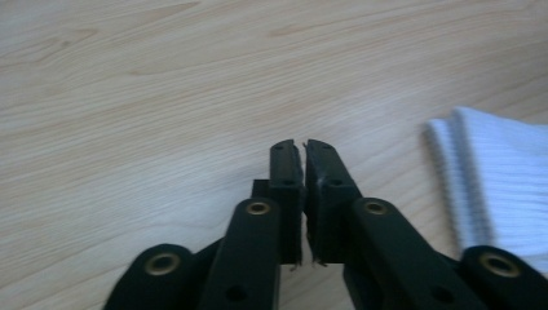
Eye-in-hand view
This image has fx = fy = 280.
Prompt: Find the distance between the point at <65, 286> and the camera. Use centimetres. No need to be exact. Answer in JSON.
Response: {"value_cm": 12}

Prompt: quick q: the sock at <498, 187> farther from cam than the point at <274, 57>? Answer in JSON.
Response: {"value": false}

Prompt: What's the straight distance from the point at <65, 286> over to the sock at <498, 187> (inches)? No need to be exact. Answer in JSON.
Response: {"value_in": 8}

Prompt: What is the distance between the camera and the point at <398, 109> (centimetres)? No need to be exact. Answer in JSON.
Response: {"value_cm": 16}

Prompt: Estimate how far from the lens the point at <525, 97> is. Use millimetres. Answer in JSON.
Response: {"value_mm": 156}

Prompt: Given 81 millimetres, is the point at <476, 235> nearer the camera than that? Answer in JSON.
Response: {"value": false}

